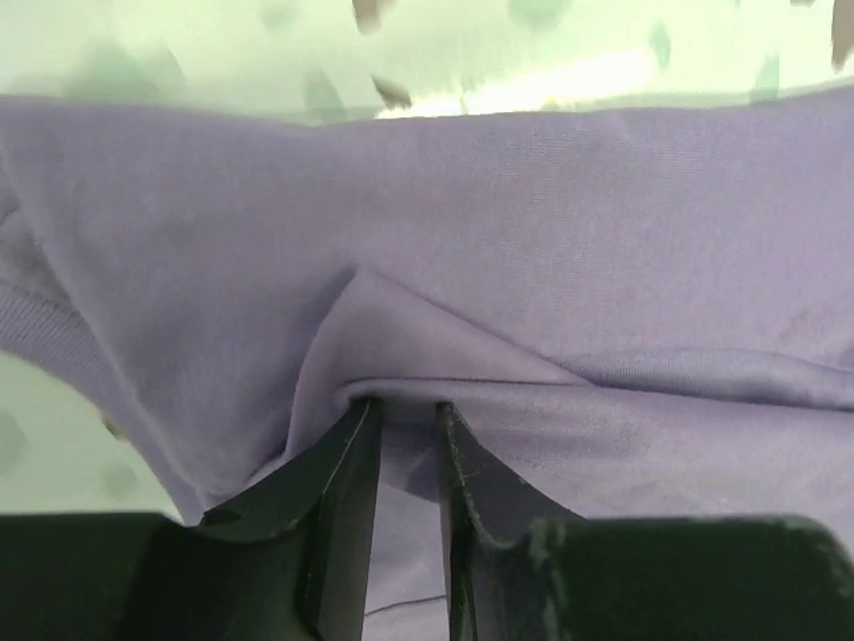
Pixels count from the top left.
[request] gripper has to go left to reach the lavender cloth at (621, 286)?
a. No b. Yes
[reply] a
[request] In the direction the gripper is pointing, how far off is the lavender cloth?
a. 5.2 in b. 2.4 in c. 1.1 in
[reply] c
